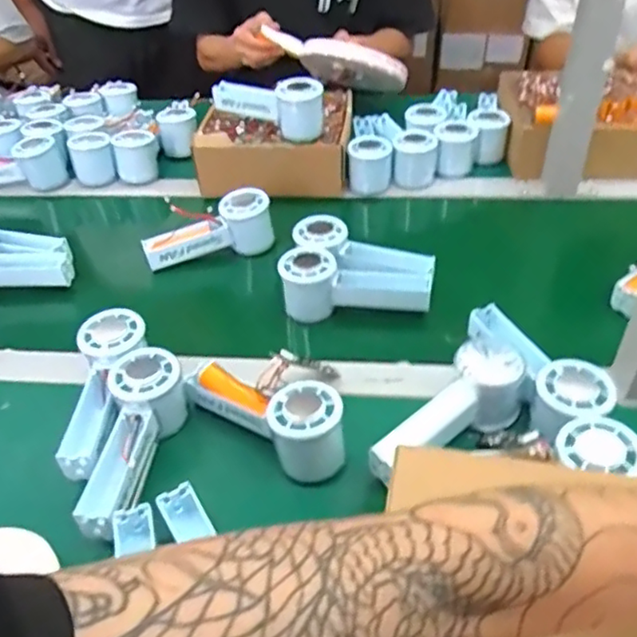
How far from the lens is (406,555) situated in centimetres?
22.2

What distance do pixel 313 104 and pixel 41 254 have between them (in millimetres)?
362

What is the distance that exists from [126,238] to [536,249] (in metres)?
0.616

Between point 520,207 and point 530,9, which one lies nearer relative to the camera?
point 520,207

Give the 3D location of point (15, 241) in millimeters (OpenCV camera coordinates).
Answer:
(-347, -88, 717)

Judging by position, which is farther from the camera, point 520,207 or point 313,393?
point 520,207

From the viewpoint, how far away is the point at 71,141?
0.855 m

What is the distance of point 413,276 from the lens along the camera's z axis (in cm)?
62.5

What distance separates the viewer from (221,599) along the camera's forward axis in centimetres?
18.9

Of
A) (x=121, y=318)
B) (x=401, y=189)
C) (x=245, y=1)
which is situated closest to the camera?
(x=121, y=318)

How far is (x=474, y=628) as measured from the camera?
0.238 m

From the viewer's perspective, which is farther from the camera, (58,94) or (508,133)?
(58,94)

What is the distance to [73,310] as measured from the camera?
0.706 metres

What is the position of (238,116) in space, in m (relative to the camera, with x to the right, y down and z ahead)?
(-0.107, -0.271, 0.840)

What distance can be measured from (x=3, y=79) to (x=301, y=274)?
3.193 feet

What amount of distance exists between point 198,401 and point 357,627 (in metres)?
0.371

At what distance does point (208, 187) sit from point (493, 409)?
0.543 m

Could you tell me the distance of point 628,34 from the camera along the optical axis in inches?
45.48

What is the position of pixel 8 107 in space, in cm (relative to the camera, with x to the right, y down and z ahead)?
(-47.6, -32.4, 96.2)

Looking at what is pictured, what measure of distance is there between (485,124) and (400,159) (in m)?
0.132

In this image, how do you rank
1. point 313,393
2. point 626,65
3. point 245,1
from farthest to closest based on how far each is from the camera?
point 245,1 > point 626,65 > point 313,393

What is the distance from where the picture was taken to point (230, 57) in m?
1.237

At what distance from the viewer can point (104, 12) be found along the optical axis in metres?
1.271
